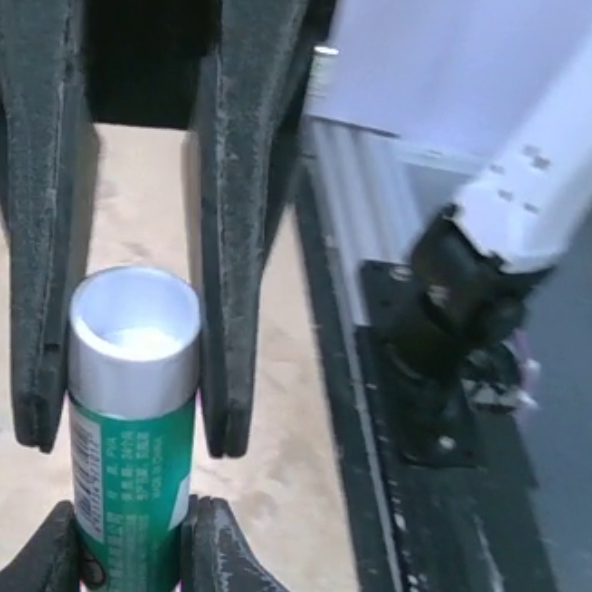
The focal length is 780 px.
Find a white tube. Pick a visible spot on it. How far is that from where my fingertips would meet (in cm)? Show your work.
Where the fingertips would meet: pixel (147, 513), depth ≈ 14.8 cm
White tube: pixel (131, 301), depth ≈ 10.3 cm
Ahead = object depth - fingertip depth = 10.3 - 14.8 = -4.5 cm
Right of the fingertips ≈ 0.0 cm
Down from the fingertips ≈ -3.5 cm
Straight-line distance = √(ahead² + right² + down²) = √((-4.5)² + 0.0² + (-3.5)²) = 5.7 cm
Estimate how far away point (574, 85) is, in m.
0.437
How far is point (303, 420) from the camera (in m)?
0.581
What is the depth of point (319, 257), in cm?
69.1
